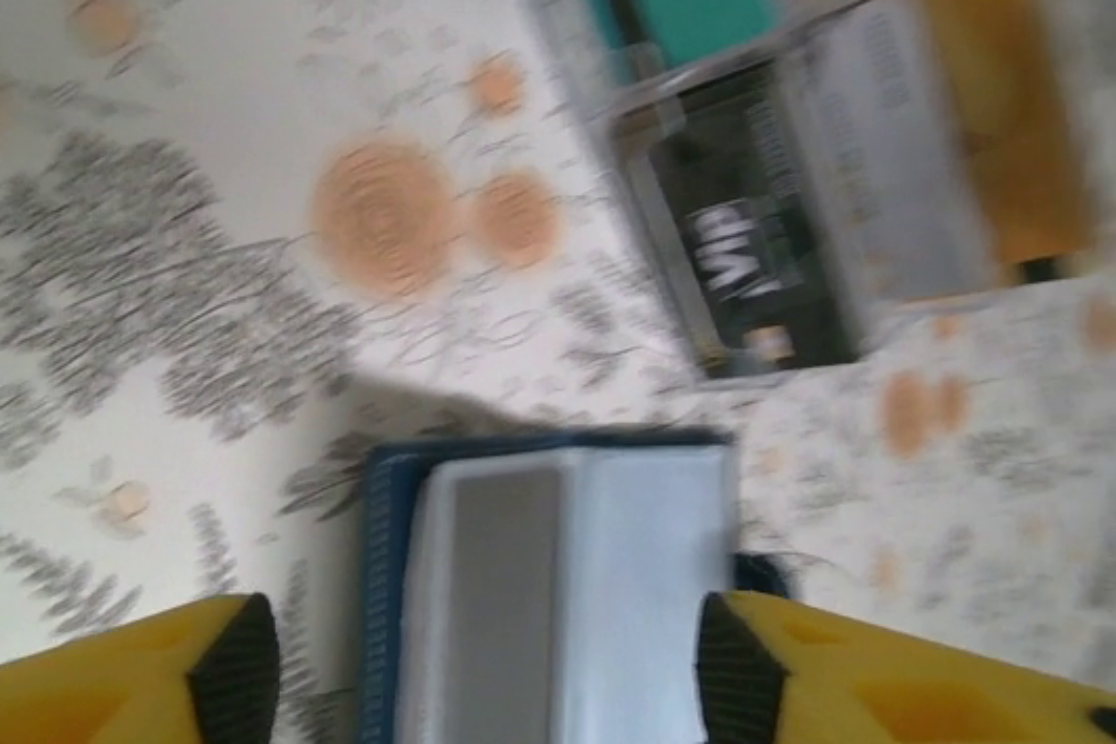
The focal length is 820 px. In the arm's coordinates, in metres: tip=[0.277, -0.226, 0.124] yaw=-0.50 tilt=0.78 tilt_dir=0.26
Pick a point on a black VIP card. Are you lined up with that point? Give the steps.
Black VIP card: at (728, 177)
Going straight down, the gripper lands at: (199, 508)
Gap right in the picture ~ 0.138 m
Gap up in the picture ~ 0.085 m
Picture right, in the arm's axes = (cos(yaw), sin(yaw)) = (cos(-0.50), sin(-0.50)) = (0.878, -0.479)
Picture up, in the arm's axes = (-sin(yaw), cos(yaw)) = (0.479, 0.878)
Move = gap right * picture right + gap up * picture up = 0.138 * (0.878, -0.479) + 0.085 * (0.479, 0.878) = (0.162, 0.009) m
Goal = tip + move = (0.277, -0.226) + (0.162, 0.009) = (0.439, -0.217) m
Length of the move = sqrt(0.162**2 + 0.009**2) = 0.162 m
Lined up (within 0.02 m)? 0.162 >= 0.02, so no
